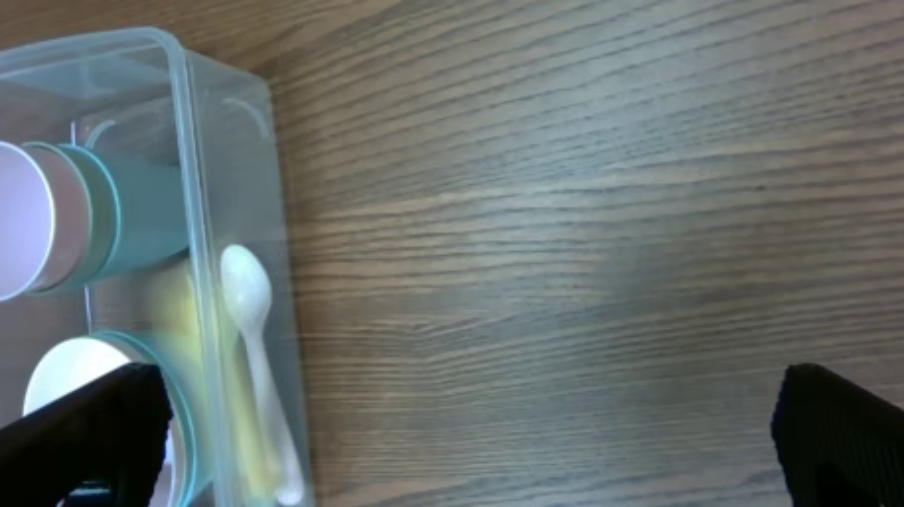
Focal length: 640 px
> What's the horizontal offset of the white spoon from the tool tip in this view?
A) 12.8 centimetres right B) 12.8 centimetres left
B
> Please say whether the cup seen at x=8, y=212 lies to the right of the robot's hand.
A) Yes B) No
B
> 9 centimetres forward along the gripper axis — would that still leave it short of the cup seen at x=8, y=212?
A) Yes B) No
A
